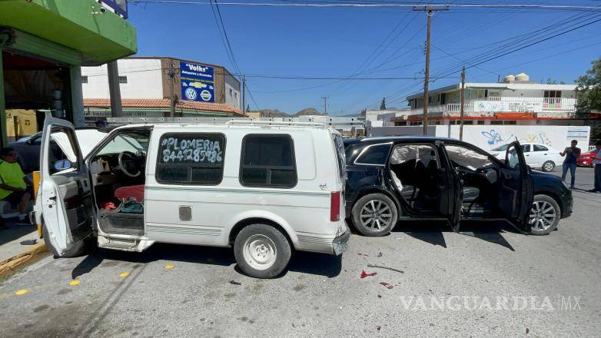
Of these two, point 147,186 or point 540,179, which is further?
point 540,179

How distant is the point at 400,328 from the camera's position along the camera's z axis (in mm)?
3096

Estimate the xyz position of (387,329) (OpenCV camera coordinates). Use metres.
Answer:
(0.79, 1.46, 3.08)

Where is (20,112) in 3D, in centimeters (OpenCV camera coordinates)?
(-1519, -306, 1836)

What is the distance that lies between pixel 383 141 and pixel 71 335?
4968mm

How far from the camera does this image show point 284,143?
3.81 meters

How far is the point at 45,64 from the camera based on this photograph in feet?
29.4

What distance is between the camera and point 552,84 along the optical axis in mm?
39094

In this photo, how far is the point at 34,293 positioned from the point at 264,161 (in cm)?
289

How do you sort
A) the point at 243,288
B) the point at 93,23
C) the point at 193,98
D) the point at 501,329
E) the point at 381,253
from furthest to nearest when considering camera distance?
the point at 193,98 → the point at 93,23 → the point at 381,253 → the point at 243,288 → the point at 501,329

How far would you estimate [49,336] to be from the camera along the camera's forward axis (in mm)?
2924

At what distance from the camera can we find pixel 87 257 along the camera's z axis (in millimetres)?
4664

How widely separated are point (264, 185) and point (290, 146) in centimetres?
53

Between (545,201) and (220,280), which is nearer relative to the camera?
(220,280)

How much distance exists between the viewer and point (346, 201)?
5.57m

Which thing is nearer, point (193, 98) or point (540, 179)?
point (540, 179)

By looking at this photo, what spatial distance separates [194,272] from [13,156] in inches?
166

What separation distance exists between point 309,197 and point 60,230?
9.18ft

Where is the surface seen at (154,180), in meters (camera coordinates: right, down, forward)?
(-1.75, 0.13, 4.04)

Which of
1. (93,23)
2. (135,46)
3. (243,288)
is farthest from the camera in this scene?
(135,46)

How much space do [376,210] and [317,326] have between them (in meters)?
2.81

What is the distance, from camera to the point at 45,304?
3.46m

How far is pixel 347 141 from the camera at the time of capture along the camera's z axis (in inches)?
246
